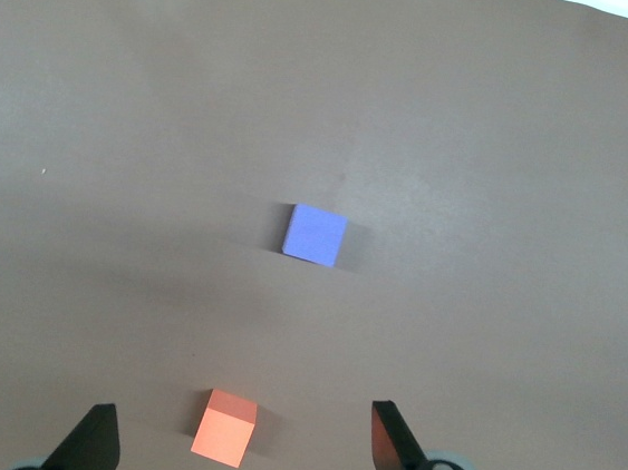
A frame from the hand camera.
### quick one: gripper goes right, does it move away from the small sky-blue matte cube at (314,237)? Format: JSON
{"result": false}

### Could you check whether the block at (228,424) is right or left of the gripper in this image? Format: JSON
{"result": "left"}

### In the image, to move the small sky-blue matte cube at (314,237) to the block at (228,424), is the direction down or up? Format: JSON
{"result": "down"}

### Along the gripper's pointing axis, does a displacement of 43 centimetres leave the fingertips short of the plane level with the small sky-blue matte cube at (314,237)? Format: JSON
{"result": false}

